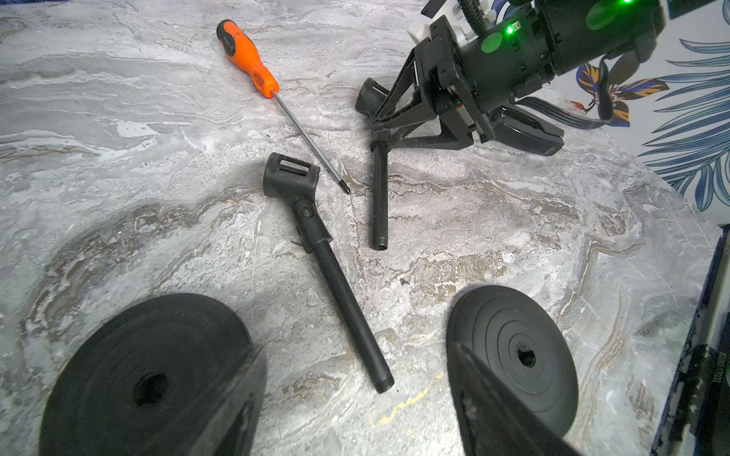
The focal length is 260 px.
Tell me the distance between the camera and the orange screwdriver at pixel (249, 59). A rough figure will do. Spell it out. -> twenty-nine centimetres
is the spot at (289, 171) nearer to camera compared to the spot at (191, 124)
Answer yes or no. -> yes
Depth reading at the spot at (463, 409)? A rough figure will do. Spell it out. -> nine centimetres
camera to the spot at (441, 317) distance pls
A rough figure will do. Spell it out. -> twenty-three centimetres
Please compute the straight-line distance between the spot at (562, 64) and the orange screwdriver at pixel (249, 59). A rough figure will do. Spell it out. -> thirty-one centimetres
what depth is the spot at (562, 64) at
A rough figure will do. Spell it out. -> nineteen centimetres
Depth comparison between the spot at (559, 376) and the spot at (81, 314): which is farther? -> the spot at (559, 376)
